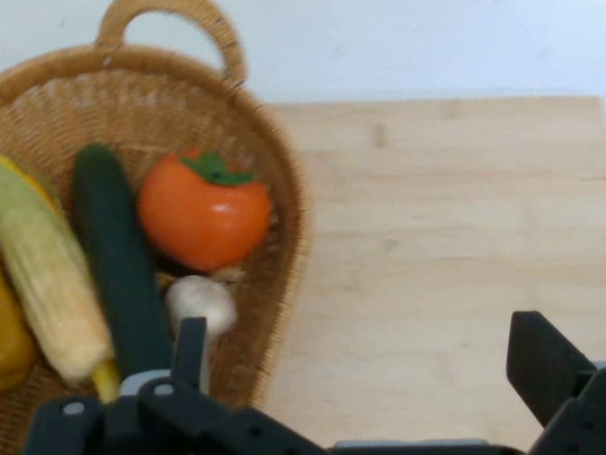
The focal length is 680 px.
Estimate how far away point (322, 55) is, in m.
0.594
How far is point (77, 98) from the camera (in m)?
0.517
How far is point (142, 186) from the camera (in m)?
0.455
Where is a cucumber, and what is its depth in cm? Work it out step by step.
Position in the image: (122, 270)
Endpoints: (91, 268), (149, 251)
Size in the image = √((149 − 91)² + (268 − 251)²) = 60 px
Real size ≈ 3.9 cm
Depth = focal length × real size ÷ size in the image = 680 × 3.9 ÷ 60 = 44.2 cm
